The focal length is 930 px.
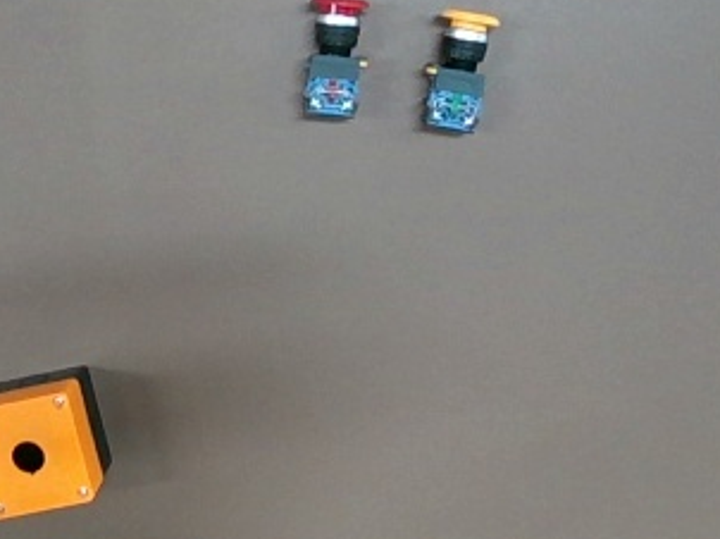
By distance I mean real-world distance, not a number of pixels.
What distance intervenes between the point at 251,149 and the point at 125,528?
29.6 cm

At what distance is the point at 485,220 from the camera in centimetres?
65.1

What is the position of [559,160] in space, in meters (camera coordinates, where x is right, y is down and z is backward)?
(0.137, -0.076, -0.646)

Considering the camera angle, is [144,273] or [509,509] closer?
[144,273]

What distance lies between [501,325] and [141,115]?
0.29m

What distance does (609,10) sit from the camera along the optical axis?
628 mm

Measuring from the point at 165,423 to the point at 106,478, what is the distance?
6.1 cm

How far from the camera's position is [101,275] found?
643 mm

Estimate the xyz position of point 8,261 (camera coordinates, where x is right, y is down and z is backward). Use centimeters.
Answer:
(-24.9, -0.6, -63.7)

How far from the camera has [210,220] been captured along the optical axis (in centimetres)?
64.0

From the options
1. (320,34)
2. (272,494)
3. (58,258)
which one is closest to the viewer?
(320,34)

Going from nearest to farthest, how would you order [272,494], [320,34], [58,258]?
[320,34] → [58,258] → [272,494]

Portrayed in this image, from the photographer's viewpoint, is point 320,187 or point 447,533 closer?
point 320,187

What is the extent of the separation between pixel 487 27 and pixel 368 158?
11.8 cm

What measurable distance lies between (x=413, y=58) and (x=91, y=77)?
0.722 feet

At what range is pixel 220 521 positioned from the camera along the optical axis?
0.68m

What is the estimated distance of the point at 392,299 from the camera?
65.9 cm

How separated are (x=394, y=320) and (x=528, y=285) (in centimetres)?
9.8

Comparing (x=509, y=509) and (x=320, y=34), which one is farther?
(x=509, y=509)

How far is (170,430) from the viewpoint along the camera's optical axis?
0.67 m

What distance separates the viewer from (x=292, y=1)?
61.4 centimetres

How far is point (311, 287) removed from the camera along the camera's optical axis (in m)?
0.65

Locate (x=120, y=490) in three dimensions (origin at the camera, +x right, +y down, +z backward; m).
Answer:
(-0.177, 0.162, -0.674)
